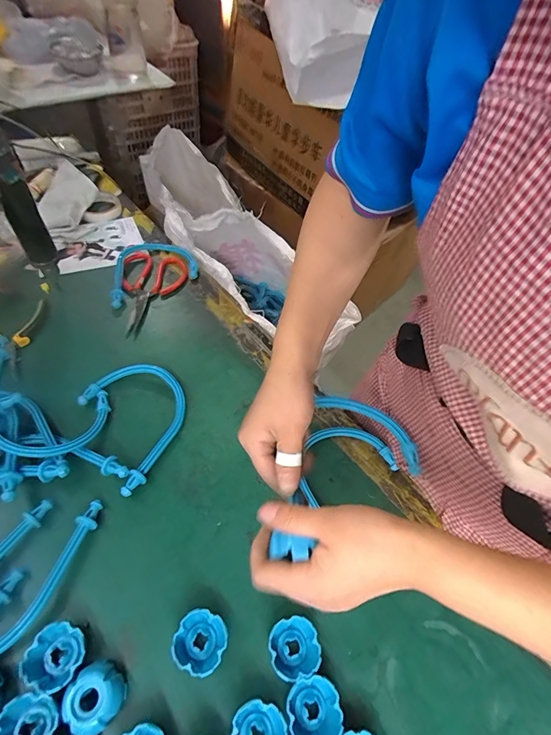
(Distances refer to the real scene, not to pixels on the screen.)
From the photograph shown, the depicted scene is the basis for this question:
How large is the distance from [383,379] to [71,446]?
39.0 cm

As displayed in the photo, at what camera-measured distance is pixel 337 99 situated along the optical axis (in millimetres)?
847

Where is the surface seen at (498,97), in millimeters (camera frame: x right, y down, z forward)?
(105, -127, 174)

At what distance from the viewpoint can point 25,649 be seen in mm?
336

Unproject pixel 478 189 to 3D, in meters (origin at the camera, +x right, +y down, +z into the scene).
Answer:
(0.107, -0.094, 0.195)

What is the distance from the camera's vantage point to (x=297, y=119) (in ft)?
3.746

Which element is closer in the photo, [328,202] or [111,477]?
[328,202]

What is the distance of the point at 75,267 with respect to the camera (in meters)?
0.647

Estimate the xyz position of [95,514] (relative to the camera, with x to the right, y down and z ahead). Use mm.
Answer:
(-200, 163, 409)

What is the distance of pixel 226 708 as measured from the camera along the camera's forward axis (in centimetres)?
33.8

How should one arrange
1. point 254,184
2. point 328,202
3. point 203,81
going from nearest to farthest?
point 328,202
point 254,184
point 203,81

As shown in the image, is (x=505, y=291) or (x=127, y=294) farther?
(x=127, y=294)

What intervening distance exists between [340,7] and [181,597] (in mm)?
1557

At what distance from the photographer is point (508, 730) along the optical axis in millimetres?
356

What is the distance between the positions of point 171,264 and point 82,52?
72.5 cm

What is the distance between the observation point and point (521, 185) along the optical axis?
6.65 inches

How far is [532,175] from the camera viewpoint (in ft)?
0.540

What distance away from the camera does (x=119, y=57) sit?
106.7cm

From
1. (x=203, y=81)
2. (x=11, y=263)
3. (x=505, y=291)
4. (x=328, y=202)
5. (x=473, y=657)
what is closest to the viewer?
(x=505, y=291)

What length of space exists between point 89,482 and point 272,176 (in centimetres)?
126.8

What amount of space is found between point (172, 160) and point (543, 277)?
1.197 meters

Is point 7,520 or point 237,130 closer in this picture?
point 7,520

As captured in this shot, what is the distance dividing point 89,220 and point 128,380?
0.408 meters
